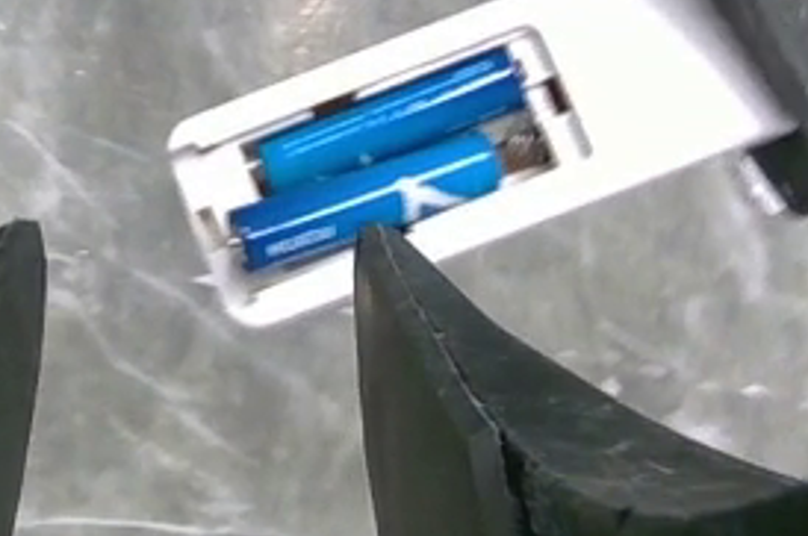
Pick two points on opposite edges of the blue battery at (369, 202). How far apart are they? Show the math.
Physical size ≈ 4.3 cm
Opposite edges: (239, 244), (504, 160)
Size in pixels = √((504 − 239)² + (244 − 160)²) = 278 px
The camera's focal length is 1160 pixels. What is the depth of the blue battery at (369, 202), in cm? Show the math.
Depth = focal length × physical size ÷ size in pixels = 1160 × 4.3 ÷ 278 = 17.9 cm
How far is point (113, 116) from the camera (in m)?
0.401
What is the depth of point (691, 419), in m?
0.411
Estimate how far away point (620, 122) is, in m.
0.178
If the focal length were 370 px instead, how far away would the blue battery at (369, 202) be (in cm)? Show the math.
Depth = focal length × physical size ÷ size in pixels = 370 × 4.3 ÷ 278 = 5.7 cm
